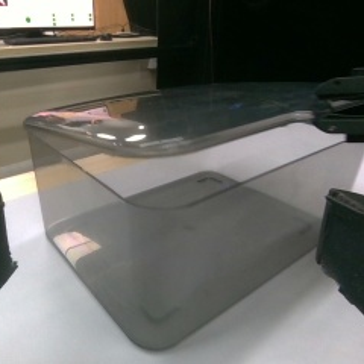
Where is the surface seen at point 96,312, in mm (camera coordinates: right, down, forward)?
(-56, 87, 210)

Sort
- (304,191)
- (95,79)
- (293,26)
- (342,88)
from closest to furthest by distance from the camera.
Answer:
1. (342,88)
2. (304,191)
3. (293,26)
4. (95,79)

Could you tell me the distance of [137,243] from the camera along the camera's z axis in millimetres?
158

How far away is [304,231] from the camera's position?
261mm

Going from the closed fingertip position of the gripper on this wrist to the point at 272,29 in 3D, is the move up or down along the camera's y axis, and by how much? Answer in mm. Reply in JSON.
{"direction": "up", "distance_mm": 601}

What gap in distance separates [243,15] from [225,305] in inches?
55.88

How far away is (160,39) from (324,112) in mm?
1243

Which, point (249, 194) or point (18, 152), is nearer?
point (249, 194)

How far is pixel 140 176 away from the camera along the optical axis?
35.8 centimetres

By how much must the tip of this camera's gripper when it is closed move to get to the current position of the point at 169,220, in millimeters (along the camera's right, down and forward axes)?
(2, 10, 38)

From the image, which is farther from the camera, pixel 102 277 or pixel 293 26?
pixel 293 26

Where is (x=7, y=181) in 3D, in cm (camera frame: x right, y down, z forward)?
(-23.1, -0.1, 40.5)

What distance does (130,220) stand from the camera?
0.15m

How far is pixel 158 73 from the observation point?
138.5 centimetres

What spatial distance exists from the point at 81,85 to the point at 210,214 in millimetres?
1512

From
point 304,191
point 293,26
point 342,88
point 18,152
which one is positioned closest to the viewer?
point 342,88

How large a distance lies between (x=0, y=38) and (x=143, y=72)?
71.9cm

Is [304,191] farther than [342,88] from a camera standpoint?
Yes

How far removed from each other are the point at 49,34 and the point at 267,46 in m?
1.05

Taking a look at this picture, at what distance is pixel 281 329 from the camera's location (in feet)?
0.71

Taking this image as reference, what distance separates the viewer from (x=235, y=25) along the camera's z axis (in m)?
1.44

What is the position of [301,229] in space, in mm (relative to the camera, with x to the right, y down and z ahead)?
(85, 35, 256)

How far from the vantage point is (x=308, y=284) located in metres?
0.26

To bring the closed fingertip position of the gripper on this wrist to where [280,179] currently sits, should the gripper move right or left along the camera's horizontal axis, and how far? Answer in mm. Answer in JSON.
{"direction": "right", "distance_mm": 64}

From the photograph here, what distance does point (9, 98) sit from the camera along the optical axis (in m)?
1.29

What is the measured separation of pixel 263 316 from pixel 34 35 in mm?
1726

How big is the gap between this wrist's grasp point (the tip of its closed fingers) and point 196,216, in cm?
5.1
